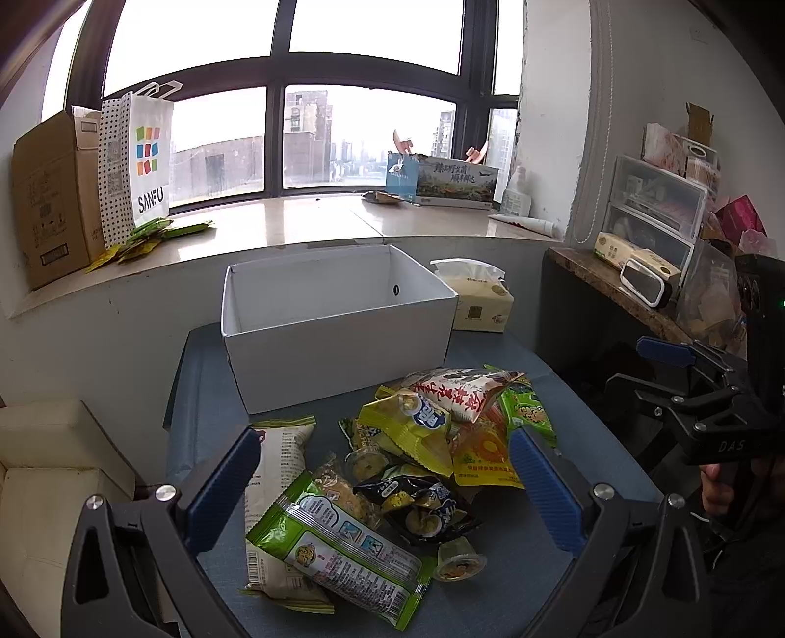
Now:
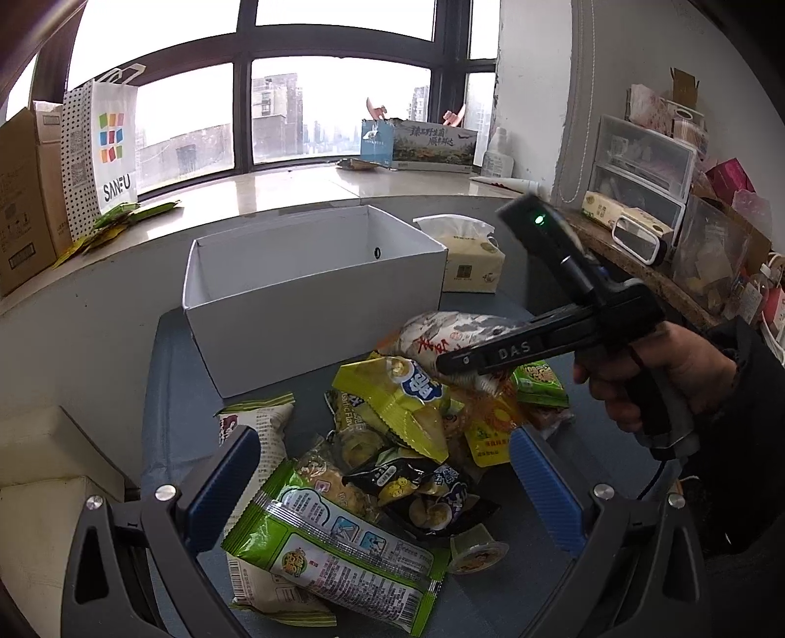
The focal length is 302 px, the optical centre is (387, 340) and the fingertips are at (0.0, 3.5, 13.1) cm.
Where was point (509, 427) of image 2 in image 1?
[494, 457]
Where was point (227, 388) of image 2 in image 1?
[254, 406]
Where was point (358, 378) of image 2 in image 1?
[377, 414]
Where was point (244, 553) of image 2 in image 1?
[264, 544]
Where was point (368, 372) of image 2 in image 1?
[385, 409]
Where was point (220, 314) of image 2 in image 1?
[255, 344]
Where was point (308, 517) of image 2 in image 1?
[320, 519]
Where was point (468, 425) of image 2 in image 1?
[458, 451]
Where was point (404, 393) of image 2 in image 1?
[415, 423]
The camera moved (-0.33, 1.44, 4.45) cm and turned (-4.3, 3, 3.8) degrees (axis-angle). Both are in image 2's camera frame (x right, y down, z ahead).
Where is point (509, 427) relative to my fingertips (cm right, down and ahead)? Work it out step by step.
Match in image 1: (494, 457)
Lens distortion: too large to triangulate
Depth by eye ≈ 25.3 cm
Right of the camera ≈ 11.2 cm
Down from the camera ≈ 8.0 cm
From the fingertips = (right, down, depth) − fingertips = (11.2, 8.0, 25.3) − (0.0, 3.5, 13.1) = (11.2, 4.5, 12.2) cm
Would the fingertips close on that exact spot? no
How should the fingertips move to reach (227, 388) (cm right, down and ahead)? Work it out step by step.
Match in image 1: (254, 406)
Lens distortion: too large to triangulate
Depth by eye ≈ 29.1 cm
Right of the camera ≈ -17.3 cm
Down from the camera ≈ 5.2 cm
From the fingertips = (right, down, depth) − fingertips = (-17.3, 5.2, 29.1) − (0.0, 3.5, 13.1) = (-17.3, 1.7, 16.0) cm
Would the fingertips close on that exact spot? no
